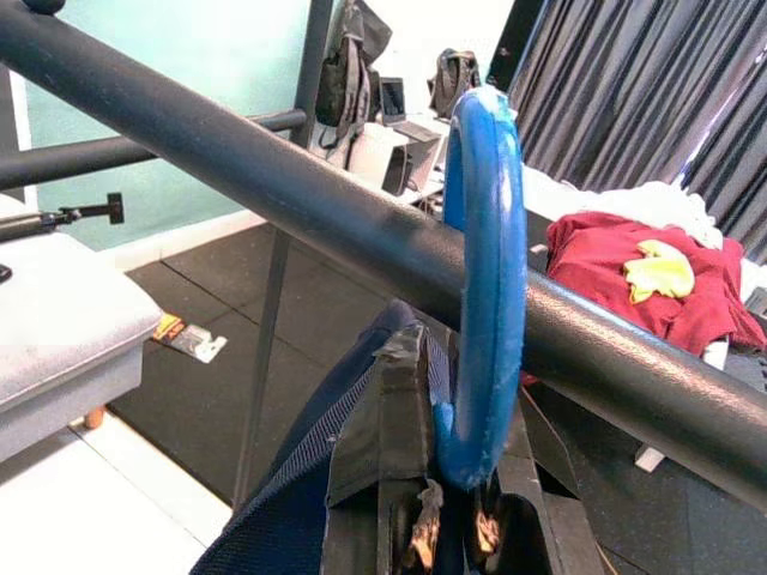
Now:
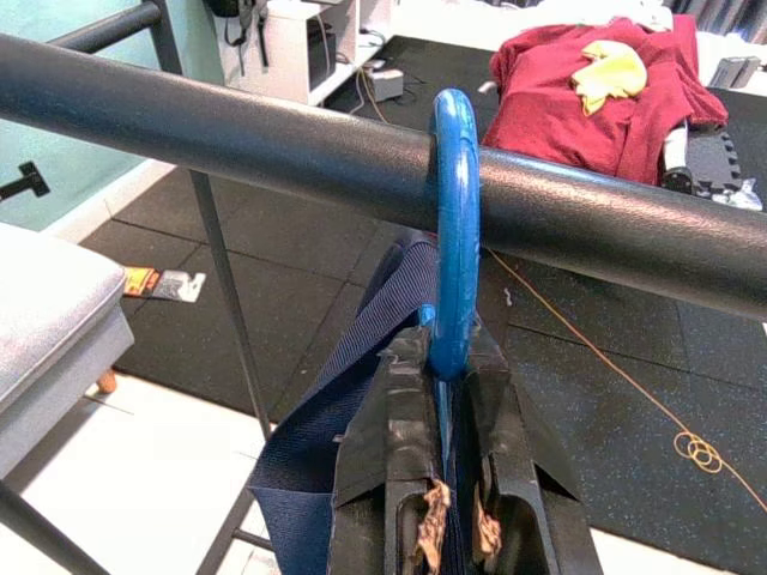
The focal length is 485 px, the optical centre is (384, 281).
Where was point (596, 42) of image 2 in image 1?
[650, 240]
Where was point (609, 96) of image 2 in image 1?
[656, 291]
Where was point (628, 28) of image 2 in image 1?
[681, 237]
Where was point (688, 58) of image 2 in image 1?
[733, 278]
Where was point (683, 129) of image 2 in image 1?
[724, 344]
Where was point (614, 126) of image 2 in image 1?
[657, 320]
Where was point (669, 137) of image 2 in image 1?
[709, 347]
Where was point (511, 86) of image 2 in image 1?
[563, 256]
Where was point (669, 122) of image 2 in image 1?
[711, 333]
